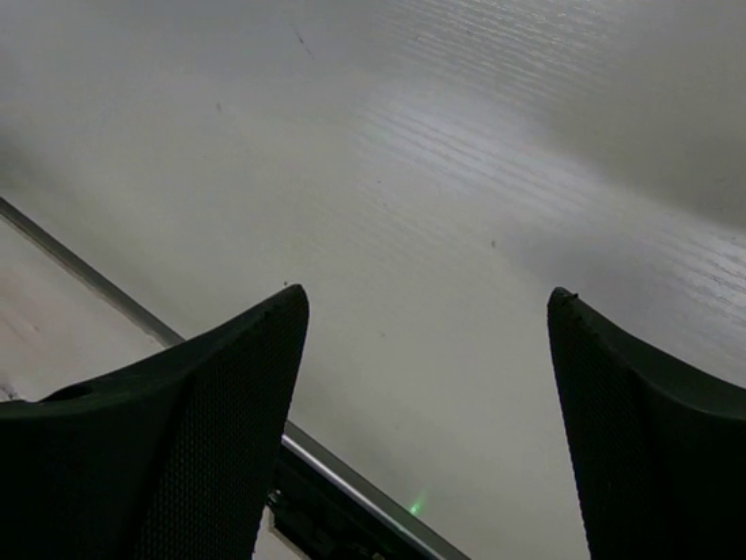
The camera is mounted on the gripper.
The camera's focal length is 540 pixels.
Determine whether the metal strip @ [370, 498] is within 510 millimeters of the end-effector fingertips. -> yes
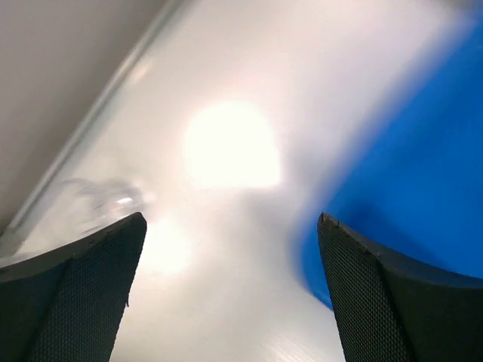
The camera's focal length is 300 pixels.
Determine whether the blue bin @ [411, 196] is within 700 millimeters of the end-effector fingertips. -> yes
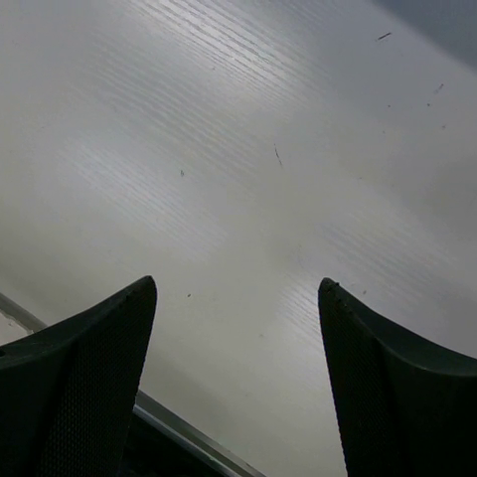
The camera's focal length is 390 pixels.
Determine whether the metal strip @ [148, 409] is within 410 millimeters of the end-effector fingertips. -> yes
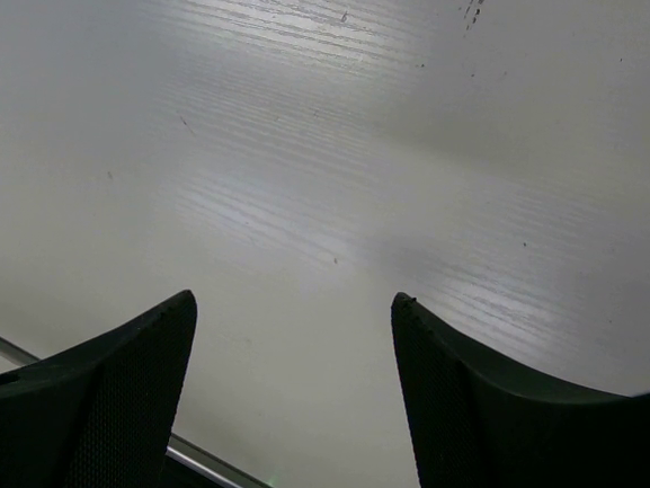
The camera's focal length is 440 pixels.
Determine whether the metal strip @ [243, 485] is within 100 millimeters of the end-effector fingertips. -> no
